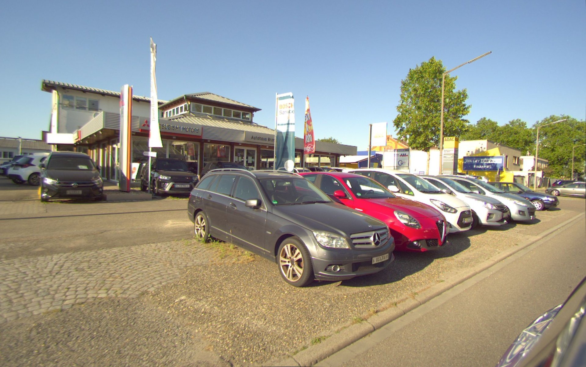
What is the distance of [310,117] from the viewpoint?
1662 cm

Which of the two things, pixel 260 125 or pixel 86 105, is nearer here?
pixel 260 125

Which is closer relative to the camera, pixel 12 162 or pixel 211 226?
pixel 211 226

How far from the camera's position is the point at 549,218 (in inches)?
460

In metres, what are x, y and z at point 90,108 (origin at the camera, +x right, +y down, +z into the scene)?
(-21.05, -7.25, 32.12)

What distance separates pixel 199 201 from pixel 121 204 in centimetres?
546

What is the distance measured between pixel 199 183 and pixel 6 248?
3259 millimetres

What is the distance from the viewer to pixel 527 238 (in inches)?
304

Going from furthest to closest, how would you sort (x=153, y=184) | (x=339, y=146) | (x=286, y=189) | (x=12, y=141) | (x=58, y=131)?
(x=12, y=141) > (x=58, y=131) > (x=339, y=146) > (x=153, y=184) > (x=286, y=189)

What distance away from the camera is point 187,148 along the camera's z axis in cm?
3377

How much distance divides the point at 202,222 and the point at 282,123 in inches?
423

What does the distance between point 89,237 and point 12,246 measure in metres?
1.09

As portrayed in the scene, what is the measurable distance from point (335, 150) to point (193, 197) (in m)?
19.2

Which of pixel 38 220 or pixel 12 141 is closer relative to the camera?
pixel 38 220

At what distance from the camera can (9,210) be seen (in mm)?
8053

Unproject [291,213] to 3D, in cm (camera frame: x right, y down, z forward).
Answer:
(4, 45, 417)

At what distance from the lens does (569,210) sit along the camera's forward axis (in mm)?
14654

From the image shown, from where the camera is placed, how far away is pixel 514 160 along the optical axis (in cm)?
6122

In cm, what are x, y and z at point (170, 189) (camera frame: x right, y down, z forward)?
(-484, 38, 1234)

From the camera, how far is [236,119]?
85.2ft

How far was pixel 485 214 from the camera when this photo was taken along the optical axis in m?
8.51

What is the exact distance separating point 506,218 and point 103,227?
10753 mm

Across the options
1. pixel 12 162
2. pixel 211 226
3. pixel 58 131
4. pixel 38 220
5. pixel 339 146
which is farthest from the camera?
pixel 58 131
